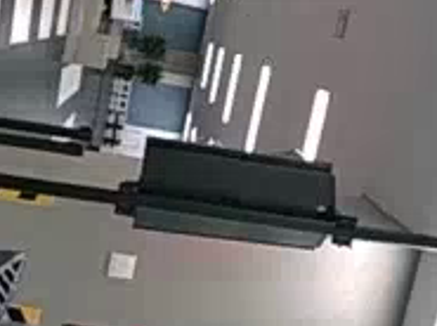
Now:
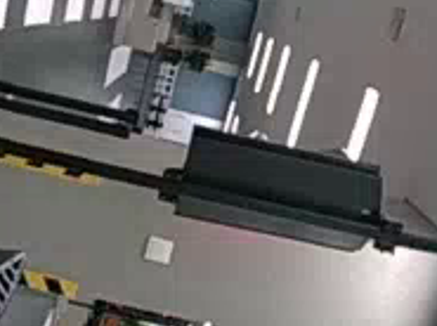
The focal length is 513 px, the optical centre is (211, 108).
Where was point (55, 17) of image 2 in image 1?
[0, 40]
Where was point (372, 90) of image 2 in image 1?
[322, 91]
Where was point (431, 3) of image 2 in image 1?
[370, 3]
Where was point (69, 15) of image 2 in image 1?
[15, 37]
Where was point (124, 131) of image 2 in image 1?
[78, 149]
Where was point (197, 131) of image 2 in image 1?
[150, 141]
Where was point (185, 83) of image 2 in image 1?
[139, 98]
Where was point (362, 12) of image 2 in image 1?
[307, 17]
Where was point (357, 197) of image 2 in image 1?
[312, 195]
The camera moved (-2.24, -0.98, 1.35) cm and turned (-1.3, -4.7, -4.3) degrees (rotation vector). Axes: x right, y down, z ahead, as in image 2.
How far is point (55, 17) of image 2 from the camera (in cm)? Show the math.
Same point in image 1: (0, 40)
Lens distortion: small
With the camera's turn undone = (0, 40) rotated by (1.3, 4.7, 4.3) degrees = (53, 17)
Shift in x = 53 − 55 = -2 px, too small to triangulate
Depth ≈ 359.8 cm
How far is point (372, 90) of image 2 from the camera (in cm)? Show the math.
Same point in image 1: (322, 91)
Lens distortion: small
With the camera's turn undone = (322, 91) rotated by (1.3, 4.7, 4.3) degrees = (368, 89)
Shift in x = 368 − 372 = -4 px, too small to triangulate
Depth ≈ 422.6 cm
